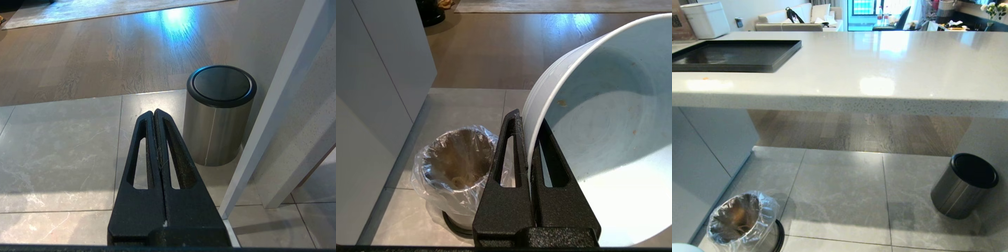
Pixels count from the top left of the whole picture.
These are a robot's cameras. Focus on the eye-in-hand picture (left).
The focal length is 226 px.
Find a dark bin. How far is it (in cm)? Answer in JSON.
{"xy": [219, 111], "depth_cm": 64.0}
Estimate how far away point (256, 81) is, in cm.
72.1
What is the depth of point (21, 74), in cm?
138.8
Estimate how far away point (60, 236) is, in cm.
73.3
